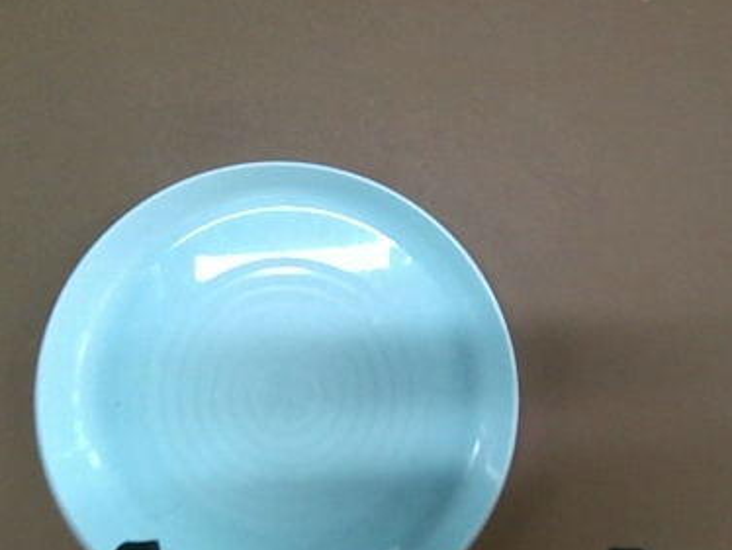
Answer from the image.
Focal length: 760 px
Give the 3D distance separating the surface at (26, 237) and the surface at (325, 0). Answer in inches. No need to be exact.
Around 6in.
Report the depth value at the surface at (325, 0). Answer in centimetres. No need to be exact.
Around 31cm.
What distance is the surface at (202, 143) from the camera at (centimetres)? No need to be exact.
Around 31cm.
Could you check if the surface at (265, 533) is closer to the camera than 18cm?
No.
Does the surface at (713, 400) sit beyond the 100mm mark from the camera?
Yes.
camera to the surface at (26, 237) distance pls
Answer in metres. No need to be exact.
Around 0.32m.
